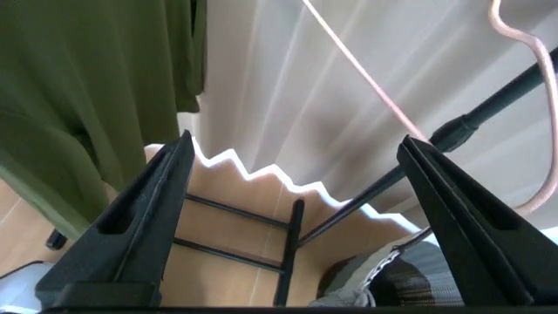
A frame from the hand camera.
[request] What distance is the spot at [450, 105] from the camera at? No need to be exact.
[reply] Looks like 77 cm.
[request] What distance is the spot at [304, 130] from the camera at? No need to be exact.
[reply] Looks like 95 cm.
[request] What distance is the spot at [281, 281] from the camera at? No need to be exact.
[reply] Looks like 96 cm.
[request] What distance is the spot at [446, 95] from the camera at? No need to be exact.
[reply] Looks like 74 cm.
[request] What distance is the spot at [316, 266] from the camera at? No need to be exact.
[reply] Looks like 103 cm.
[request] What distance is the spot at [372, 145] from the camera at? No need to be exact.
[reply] Looks like 97 cm.
